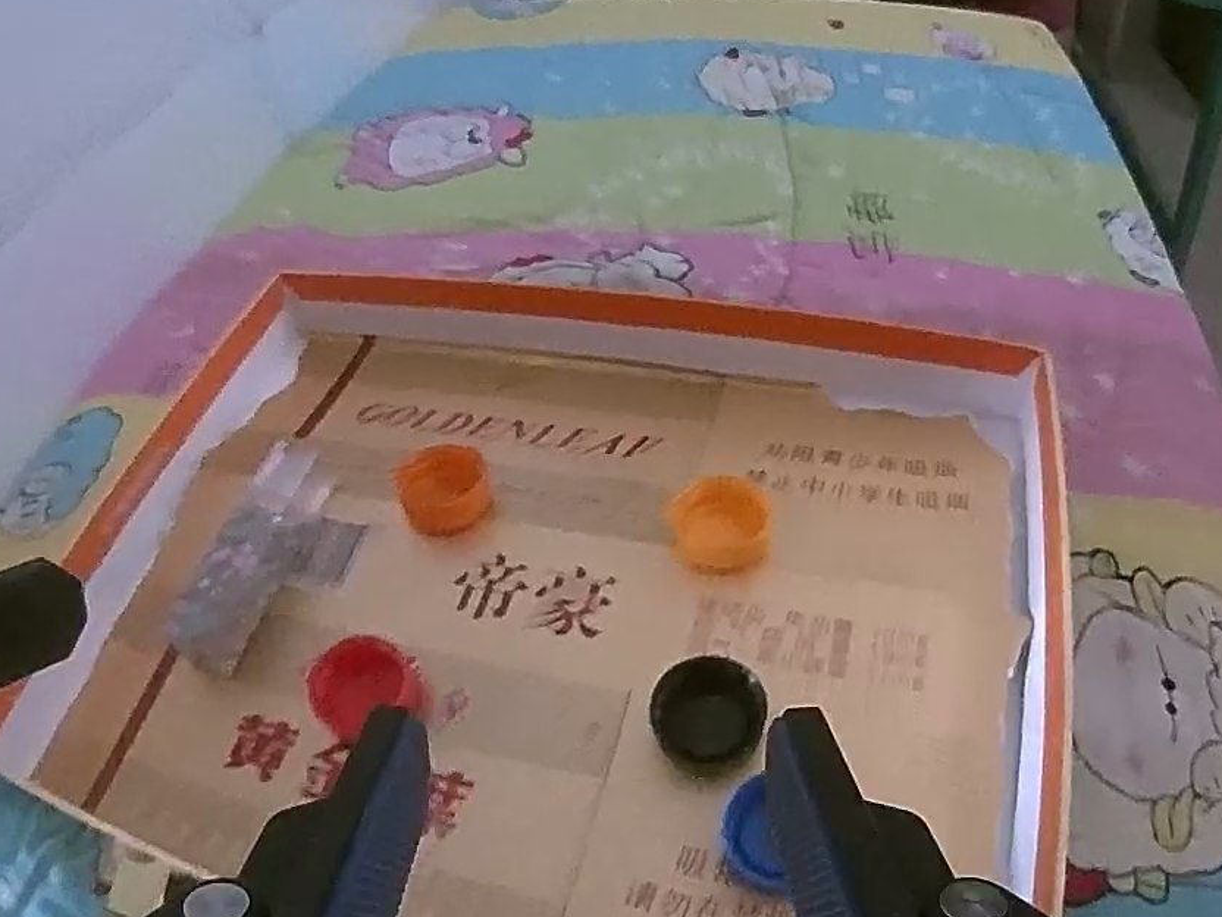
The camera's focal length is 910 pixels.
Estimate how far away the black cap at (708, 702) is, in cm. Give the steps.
True size ≈ 2.9 cm
Opposite edges: (708, 656), (708, 767)
Apparent size = 767 - 656 = 111 px
Distance from the camera = focal length · true size / apparent size = 910 · 2.9 / 111 = 23.8 cm
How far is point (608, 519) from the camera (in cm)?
28.4
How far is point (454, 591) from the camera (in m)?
0.272
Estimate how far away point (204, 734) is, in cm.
25.0
